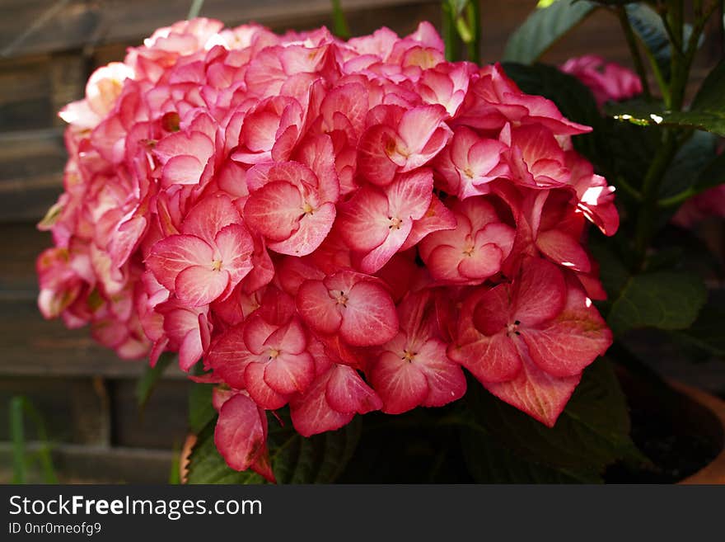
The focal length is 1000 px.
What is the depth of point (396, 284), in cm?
30.3
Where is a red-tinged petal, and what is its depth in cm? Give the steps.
Location: (536, 393)
Edge pixels: (484, 384), (569, 397)
Size in pixels = √((569 − 484)² + (397 − 384)²) = 86 px
Actual size ≈ 2.6 cm
Distance from the camera = focal length × actual size ÷ size in pixels = 1000 × 2.6 ÷ 86 = 30.2 cm
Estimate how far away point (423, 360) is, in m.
0.305
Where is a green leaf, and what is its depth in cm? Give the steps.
Location: (559, 443)
Edge pixels: (465, 445), (629, 423)
Size in pixels = √((629 − 465)² + (445 − 423)²) = 165 px
Actual size ≈ 5.7 cm
Distance from the camera = focal length × actual size ÷ size in pixels = 1000 × 5.7 ÷ 165 = 34.5 cm
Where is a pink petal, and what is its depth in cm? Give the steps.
Location: (569, 337)
Edge pixels: (537, 365), (598, 313)
Size in pixels = √((598 − 537)² + (365 − 313)²) = 80 px
Actual size ≈ 2.4 cm
Distance from the camera = focal length × actual size ÷ size in pixels = 1000 × 2.4 ÷ 80 = 30.0 cm
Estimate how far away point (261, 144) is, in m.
0.316
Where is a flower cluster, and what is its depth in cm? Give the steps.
Location: (326, 225)
Edge pixels: (67, 184), (594, 271)
Size in pixels = √((594 − 67)² + (271 − 184)²) = 534 px
Actual size ≈ 16.4 cm
Distance from the camera = focal length × actual size ÷ size in pixels = 1000 × 16.4 ÷ 534 = 30.7 cm
